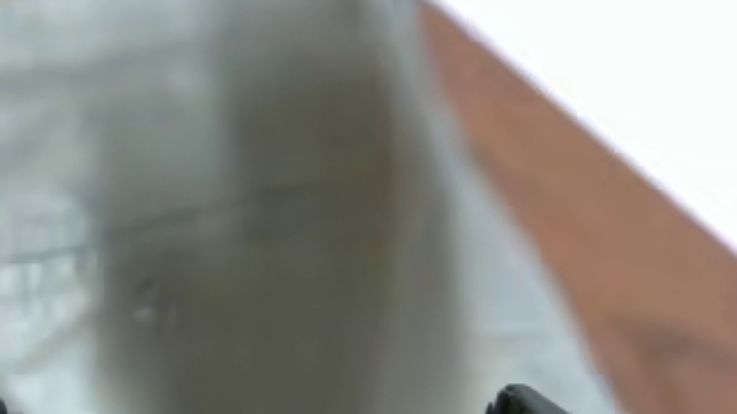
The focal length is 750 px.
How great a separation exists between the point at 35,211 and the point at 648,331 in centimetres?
35.4

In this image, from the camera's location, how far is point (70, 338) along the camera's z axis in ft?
1.08

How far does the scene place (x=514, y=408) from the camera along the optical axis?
9.1 cm

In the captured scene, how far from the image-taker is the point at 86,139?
0.36 m

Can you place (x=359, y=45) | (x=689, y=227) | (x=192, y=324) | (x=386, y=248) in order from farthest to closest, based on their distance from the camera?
(x=689, y=227)
(x=359, y=45)
(x=386, y=248)
(x=192, y=324)

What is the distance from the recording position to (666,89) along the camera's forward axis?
1.456 feet

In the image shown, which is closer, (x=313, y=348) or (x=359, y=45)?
(x=313, y=348)

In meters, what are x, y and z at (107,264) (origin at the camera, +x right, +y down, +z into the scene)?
(-0.125, 0.028, 0.346)

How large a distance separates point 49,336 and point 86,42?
0.511 ft

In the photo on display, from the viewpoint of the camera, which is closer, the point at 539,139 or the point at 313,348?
the point at 313,348

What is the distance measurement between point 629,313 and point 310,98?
0.23 metres

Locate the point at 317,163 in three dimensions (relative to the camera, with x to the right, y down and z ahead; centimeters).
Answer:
(-2.9, -2.4, 41.4)

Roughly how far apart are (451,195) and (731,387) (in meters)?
0.20

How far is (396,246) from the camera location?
417 mm

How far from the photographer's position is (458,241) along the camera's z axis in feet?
1.44

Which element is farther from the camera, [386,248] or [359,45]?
[359,45]

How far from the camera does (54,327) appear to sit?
0.33 m

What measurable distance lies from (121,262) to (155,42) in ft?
0.41

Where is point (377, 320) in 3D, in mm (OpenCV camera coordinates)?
(3, 58, 396)

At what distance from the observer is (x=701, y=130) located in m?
0.45

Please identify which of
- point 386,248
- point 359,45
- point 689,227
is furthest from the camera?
point 689,227

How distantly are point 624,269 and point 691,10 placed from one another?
0.16 m

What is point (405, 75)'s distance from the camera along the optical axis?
46.5cm
